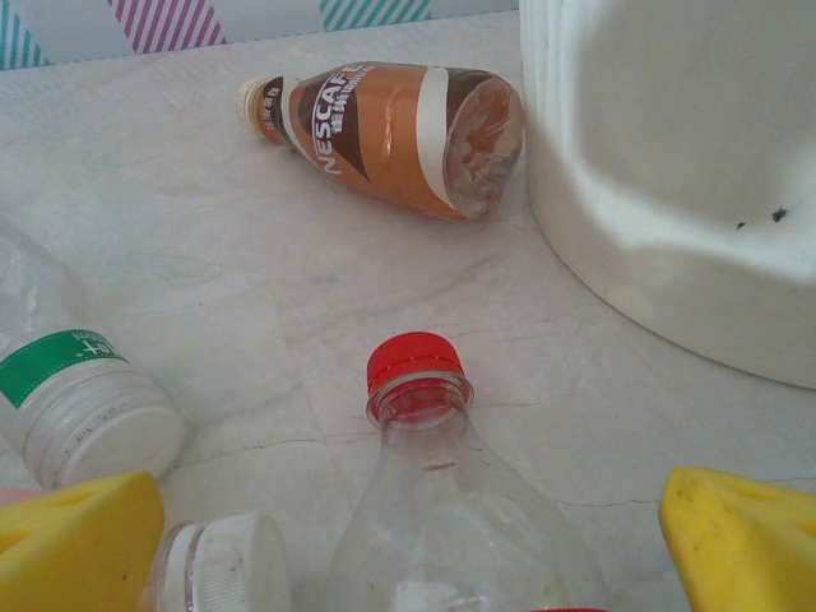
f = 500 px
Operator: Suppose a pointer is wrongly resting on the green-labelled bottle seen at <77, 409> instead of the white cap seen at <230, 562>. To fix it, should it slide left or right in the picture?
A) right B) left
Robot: A
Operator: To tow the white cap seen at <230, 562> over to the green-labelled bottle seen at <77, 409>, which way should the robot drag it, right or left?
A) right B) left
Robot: B
